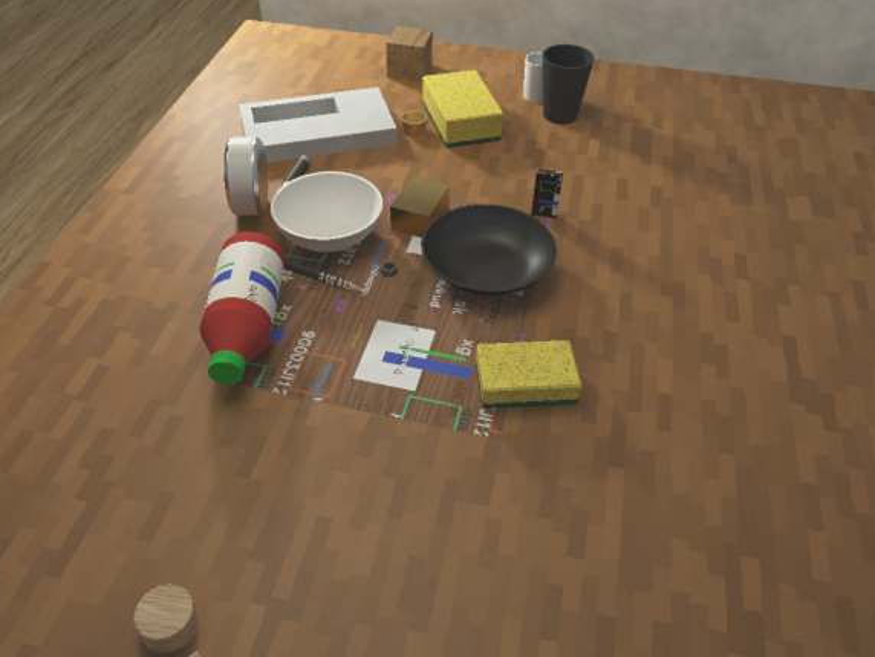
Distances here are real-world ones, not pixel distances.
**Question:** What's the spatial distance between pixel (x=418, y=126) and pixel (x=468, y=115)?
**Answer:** approx. 6.8 centimeters

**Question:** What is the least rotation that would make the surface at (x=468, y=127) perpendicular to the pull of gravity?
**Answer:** approx. 90°

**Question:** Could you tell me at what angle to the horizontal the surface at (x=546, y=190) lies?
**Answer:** approx. 90°

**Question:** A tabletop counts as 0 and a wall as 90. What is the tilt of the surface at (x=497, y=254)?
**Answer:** approx. 0°

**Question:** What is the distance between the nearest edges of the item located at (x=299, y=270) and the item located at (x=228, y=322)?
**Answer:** approx. 1.4 centimeters

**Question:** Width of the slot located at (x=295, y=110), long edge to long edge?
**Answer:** approx. 4.0 centimeters

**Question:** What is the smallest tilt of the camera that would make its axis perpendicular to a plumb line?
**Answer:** approx. 46°

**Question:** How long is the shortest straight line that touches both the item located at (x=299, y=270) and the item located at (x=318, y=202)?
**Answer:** approx. 1.8 centimeters

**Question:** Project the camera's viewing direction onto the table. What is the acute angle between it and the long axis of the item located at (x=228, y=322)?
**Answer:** approx. 2°

